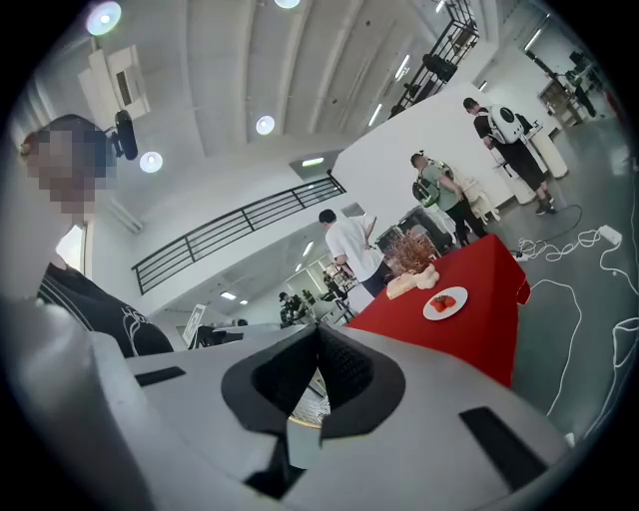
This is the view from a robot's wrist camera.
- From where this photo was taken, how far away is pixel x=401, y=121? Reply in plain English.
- Looking through the camera, pixel x=401, y=121 is about 221.2 cm away.
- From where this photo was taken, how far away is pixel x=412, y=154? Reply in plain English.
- Looking through the camera, pixel x=412, y=154 is about 238.6 cm away.
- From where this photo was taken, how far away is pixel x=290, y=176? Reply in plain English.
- Looking through the camera, pixel x=290, y=176 is about 418.5 cm away.
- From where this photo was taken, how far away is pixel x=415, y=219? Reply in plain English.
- Looking through the camera, pixel x=415, y=219 is about 252.1 cm away.
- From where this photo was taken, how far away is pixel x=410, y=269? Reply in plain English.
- Looking through the camera, pixel x=410, y=269 is about 57.4 cm away.
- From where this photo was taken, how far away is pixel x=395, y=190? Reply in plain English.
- Looking through the camera, pixel x=395, y=190 is about 304.6 cm away.
